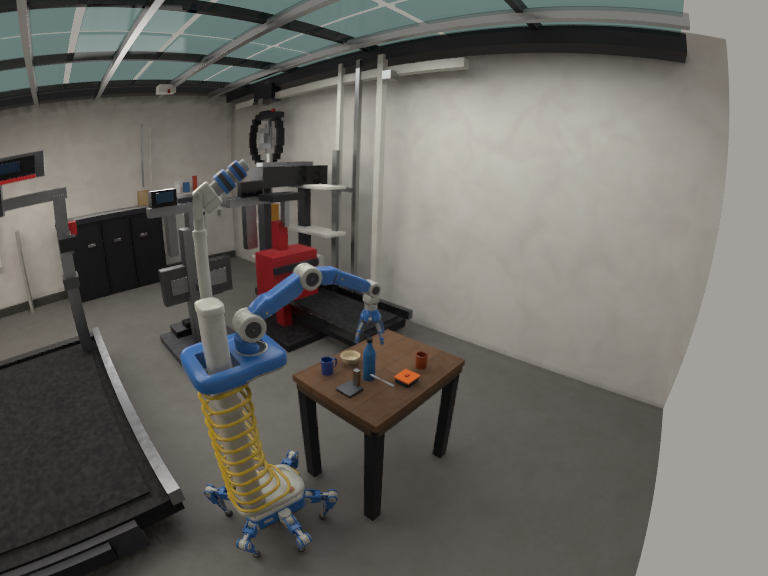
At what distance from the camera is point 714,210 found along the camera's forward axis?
6.788 ft

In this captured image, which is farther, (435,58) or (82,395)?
(435,58)

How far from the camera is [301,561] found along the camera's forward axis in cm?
151.9

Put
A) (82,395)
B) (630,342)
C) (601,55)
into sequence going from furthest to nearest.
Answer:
(630,342) > (601,55) > (82,395)

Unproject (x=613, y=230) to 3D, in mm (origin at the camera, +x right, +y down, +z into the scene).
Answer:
(1977, -495, 2719)

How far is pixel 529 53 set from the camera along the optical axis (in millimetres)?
2741

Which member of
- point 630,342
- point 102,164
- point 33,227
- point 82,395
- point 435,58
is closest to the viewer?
point 82,395

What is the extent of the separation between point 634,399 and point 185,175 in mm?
7401

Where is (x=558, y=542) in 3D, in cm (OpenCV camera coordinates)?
(100.0, 145.9, 158.9)

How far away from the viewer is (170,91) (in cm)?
413.4

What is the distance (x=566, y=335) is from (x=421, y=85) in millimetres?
2999

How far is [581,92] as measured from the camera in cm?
256.4

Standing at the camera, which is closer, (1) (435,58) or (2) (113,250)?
(1) (435,58)

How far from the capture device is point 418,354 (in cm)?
202.3

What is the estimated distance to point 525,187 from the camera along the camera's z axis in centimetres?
316.5

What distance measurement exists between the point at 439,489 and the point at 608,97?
129.77 inches

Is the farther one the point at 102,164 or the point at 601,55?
the point at 102,164

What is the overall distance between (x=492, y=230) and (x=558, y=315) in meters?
1.055

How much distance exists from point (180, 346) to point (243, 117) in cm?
454.1

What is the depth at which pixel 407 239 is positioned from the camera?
4.217 m

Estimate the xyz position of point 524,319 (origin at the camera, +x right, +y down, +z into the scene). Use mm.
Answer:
(1405, 315, 3489)

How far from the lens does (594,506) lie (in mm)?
1795

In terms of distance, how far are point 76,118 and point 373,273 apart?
5.402 m
